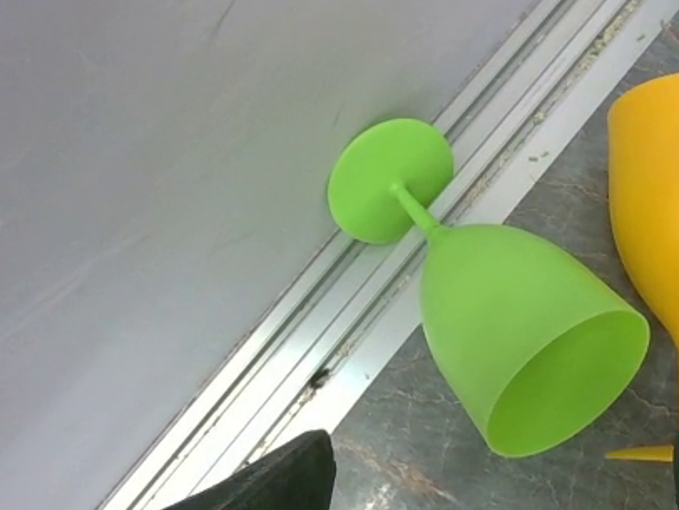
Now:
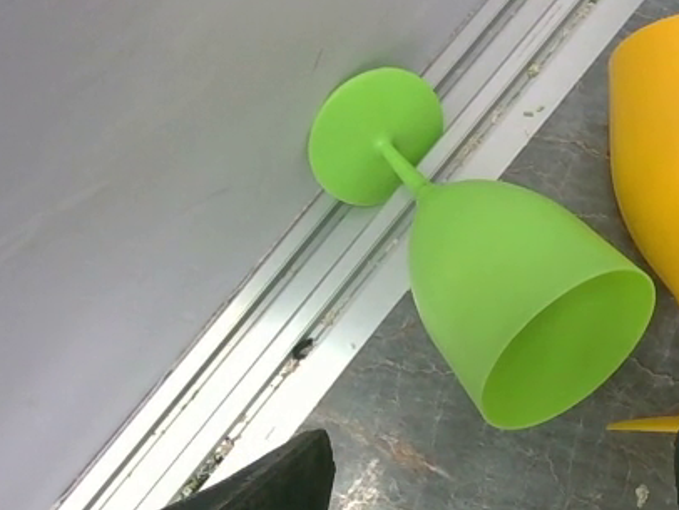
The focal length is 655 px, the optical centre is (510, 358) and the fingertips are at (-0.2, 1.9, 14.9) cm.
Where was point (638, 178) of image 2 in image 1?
[634, 222]
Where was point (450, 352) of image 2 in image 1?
[457, 383]
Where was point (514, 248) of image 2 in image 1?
[518, 289]
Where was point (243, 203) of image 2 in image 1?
[267, 243]
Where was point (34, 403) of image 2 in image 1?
[66, 429]
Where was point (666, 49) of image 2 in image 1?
[660, 105]
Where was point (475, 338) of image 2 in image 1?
[482, 371]
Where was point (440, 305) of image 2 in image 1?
[449, 339]
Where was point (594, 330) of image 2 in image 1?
[593, 364]
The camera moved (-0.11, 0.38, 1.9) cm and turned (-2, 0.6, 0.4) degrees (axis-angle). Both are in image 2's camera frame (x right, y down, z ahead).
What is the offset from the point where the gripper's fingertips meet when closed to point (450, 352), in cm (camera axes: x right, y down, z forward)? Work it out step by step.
Same point in image 1: (457, 383)
Lens distortion: small, but there's too little parallax to triangulate reliably
Depth ≈ 24.8 cm
Right of the camera = (x − centre x) × depth ÷ focal length = (450 − 510) × 24.8 ÷ 655 = -2.3 cm
Down from the camera = (y − centre y) × depth ÷ focal length = (352 − 358) × 24.8 ÷ 655 = -0.2 cm
Offset = (right, down, depth) − fingertips = (-2.3, -0.2, 24.8) − (-0.2, 1.9, 14.9) = (-2.1, -2.1, 9.9) cm
If I closed now, would that point be between the fingertips? no
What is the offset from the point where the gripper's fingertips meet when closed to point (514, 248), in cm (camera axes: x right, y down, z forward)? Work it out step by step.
Same point in image 1: (518, 289)
Lens distortion: small
Without the rotation = (518, 289) rotated by (2, -0.6, -0.4) degrees = (511, 266)
Parallax in y = 266 − 248 = 18 px
Pixels from centre = 266 − 358 = -92 px
Depth = (focal length × move down − pixels from centre × move ahead) ÷ parallax = (655 × 0.38 − (-92) × 1.9) ÷ 18 = (248.9 − (-174.8)) ÷ 18 = 423.7 ÷ 18 = 23.5 cm
Right of the camera = (x − centre x) × depth ÷ focal length = (514 − 510) × 23.5 ÷ 655 = 0.1 cm
Down from the camera = (y − centre y) × depth ÷ focal length = (248 − 358) × 23.5 ÷ 655 = -3.9 cm
Offset = (right, down, depth) − fingertips = (0.1, -3.9, 23.5) − (-0.2, 1.9, 14.9) = (0.3, -5.8, 8.6) cm
If I closed now, would that point be between the fingertips? no
